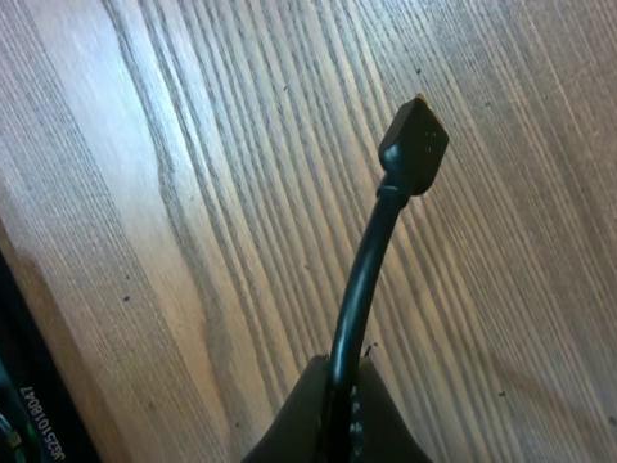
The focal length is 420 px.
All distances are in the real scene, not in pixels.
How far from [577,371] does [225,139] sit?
19.1 centimetres

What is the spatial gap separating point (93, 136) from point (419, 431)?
0.726 ft

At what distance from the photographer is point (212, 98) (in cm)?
20.2

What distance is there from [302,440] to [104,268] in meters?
0.207

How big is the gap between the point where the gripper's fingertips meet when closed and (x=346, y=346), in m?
0.015

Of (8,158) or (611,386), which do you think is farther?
(8,158)

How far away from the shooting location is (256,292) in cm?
21.1

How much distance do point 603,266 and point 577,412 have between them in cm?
6.7

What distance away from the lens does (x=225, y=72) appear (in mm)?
198

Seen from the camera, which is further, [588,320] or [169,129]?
[169,129]

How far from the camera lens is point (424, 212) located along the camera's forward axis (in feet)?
0.594

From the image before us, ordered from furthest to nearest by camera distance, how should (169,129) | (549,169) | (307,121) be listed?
(169,129)
(307,121)
(549,169)

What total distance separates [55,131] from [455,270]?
216 mm

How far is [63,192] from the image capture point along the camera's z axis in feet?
0.771

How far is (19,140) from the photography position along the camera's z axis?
23.8cm

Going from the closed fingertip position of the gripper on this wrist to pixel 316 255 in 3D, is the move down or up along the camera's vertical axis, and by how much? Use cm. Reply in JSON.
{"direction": "up", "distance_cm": 2.3}

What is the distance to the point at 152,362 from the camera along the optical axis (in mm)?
235

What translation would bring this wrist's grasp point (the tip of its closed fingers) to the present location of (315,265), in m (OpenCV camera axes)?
(-0.003, -0.018, 0.104)

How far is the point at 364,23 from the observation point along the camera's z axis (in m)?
0.177

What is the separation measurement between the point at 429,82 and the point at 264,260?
0.111 metres

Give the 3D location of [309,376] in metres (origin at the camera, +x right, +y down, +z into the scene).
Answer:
(0.000, 0.028, 0.082)

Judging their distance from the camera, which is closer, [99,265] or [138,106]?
[138,106]

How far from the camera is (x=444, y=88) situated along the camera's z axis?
0.562 feet

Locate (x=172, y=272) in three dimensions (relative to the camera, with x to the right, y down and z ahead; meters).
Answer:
(-0.070, 0.021, 0.223)

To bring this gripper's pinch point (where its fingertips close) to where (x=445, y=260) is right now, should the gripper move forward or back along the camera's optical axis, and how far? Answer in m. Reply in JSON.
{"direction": "forward", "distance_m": 0.086}

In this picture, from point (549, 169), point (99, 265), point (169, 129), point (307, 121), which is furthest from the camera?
point (99, 265)

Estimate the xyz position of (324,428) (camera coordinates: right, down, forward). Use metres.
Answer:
(0.003, 0.034, 0.071)
